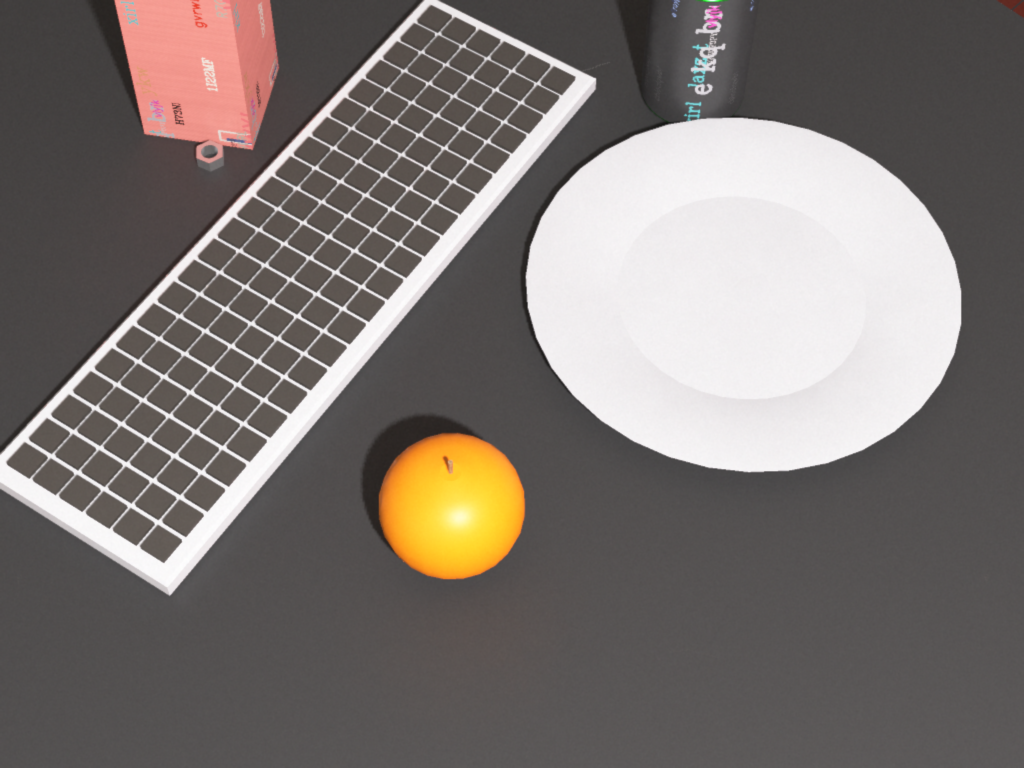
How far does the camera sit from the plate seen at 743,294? around 119.0 cm
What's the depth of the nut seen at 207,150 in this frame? around 124.7 cm
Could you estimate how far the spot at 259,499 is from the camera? around 111.6 cm
